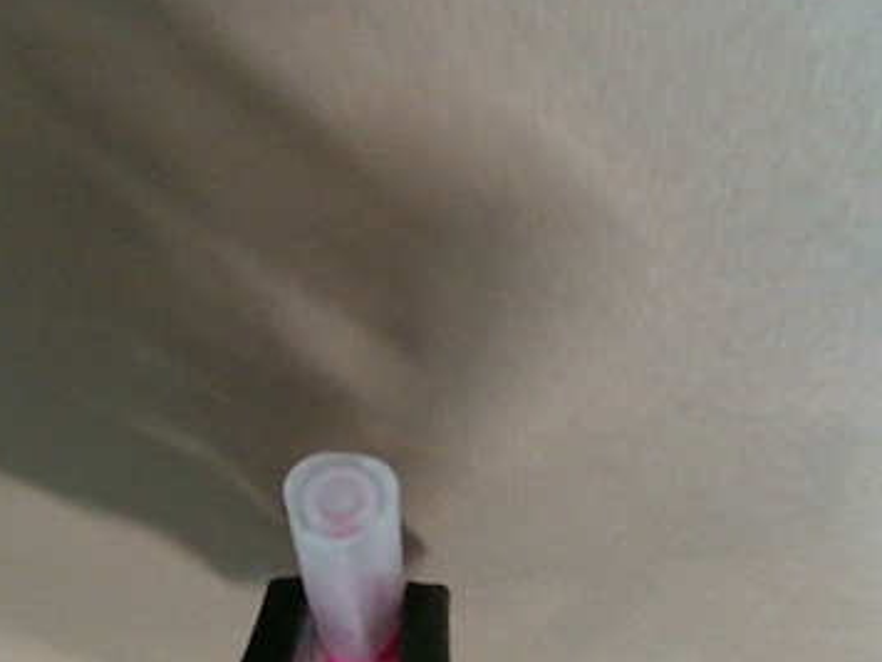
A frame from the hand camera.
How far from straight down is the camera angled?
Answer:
47 degrees
